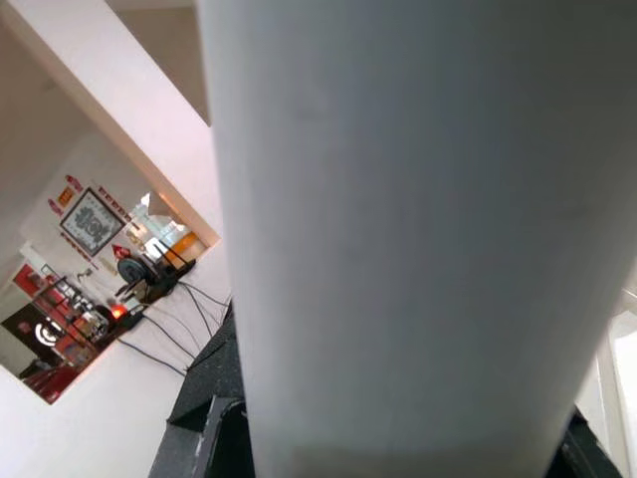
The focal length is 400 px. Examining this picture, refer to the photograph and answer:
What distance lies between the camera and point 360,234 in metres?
0.049

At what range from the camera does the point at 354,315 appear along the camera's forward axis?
5.2 cm

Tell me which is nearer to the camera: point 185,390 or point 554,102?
point 554,102

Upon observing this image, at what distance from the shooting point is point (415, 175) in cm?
4.6

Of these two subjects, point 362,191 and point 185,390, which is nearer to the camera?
point 362,191

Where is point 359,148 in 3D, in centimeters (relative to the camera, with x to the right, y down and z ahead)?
(0.5, -1.0, 4.7)

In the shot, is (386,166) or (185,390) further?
(185,390)

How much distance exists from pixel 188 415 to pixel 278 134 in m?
0.048

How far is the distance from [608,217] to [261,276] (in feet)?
0.146

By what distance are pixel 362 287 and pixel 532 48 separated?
0.032 metres

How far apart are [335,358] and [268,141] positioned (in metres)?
0.030

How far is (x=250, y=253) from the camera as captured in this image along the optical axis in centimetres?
5.7

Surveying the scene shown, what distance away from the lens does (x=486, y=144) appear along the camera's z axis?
45 millimetres

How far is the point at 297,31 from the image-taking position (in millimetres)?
47

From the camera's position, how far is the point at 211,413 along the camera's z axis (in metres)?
0.061

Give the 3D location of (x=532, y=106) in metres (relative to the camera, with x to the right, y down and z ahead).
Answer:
(0.024, -0.014, 0.044)

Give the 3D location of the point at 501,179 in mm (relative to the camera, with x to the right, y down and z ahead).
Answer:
(21, -6, 46)

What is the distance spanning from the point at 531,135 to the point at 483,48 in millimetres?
11

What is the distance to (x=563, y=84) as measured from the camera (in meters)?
0.044

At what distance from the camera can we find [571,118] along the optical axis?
45mm
